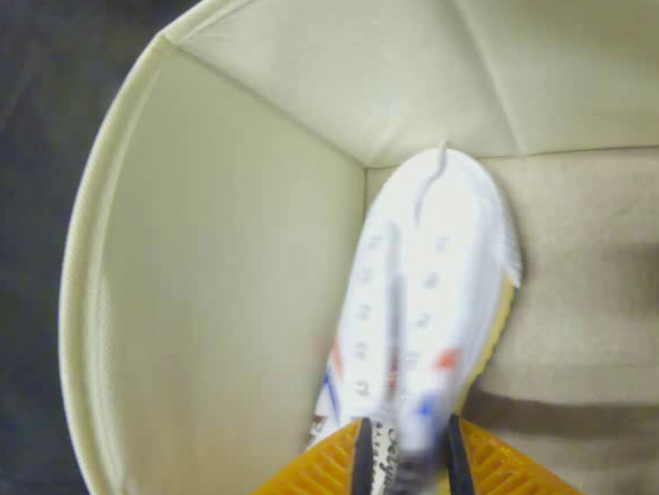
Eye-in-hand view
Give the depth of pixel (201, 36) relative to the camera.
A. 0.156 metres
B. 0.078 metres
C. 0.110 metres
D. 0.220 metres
C. 0.110 metres
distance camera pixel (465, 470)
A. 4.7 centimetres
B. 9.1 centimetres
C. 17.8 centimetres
B. 9.1 centimetres
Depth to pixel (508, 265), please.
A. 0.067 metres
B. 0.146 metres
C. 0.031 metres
B. 0.146 metres
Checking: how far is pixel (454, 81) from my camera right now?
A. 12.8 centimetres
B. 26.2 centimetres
A. 12.8 centimetres
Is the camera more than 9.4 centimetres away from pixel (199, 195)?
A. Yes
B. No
A. Yes
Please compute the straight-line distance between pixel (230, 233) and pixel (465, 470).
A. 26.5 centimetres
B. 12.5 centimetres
B. 12.5 centimetres
